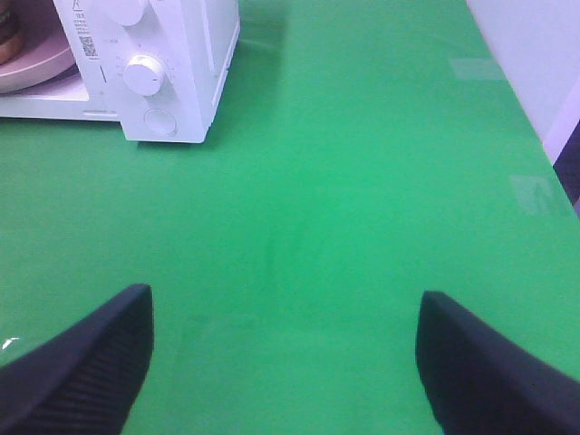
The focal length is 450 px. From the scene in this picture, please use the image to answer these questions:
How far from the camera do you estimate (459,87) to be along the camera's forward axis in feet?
2.050

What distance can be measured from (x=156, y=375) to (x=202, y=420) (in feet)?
0.171

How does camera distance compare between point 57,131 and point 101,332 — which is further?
point 57,131

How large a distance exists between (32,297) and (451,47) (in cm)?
64.4

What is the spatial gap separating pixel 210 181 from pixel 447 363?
0.422m

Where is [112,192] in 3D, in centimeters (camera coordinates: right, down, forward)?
(-19.2, -0.9, 49.2)

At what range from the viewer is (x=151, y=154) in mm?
534

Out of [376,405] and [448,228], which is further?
[448,228]

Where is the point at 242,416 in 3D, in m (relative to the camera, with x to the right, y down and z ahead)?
(-0.035, 0.158, 0.336)

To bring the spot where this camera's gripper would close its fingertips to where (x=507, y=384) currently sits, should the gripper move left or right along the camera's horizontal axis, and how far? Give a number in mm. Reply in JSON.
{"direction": "right", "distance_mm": 38}

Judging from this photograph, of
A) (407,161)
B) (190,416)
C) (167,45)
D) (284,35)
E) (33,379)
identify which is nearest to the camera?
(33,379)

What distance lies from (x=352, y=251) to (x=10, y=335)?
0.305 m

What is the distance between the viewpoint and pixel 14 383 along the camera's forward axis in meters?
0.070

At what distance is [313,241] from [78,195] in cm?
25.8

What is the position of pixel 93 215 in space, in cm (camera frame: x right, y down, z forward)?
(-20.3, 1.4, 47.0)

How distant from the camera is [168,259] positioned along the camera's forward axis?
0.432 meters

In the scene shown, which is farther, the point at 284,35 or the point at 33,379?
the point at 284,35

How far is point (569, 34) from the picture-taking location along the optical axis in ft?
1.630

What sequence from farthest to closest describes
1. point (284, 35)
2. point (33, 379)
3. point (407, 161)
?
point (284, 35)
point (407, 161)
point (33, 379)

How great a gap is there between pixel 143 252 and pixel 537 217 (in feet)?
1.296

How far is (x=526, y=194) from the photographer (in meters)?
0.487

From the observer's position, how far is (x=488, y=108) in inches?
23.32

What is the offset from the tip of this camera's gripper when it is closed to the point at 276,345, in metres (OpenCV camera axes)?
(-0.011, 0.087, 0.252)

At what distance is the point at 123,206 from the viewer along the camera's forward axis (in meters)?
0.479

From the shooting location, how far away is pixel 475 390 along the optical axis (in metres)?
0.093

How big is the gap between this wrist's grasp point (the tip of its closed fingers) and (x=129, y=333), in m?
0.041

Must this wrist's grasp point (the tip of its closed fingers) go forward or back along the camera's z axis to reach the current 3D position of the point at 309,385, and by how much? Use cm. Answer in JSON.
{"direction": "forward", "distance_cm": 23.0}
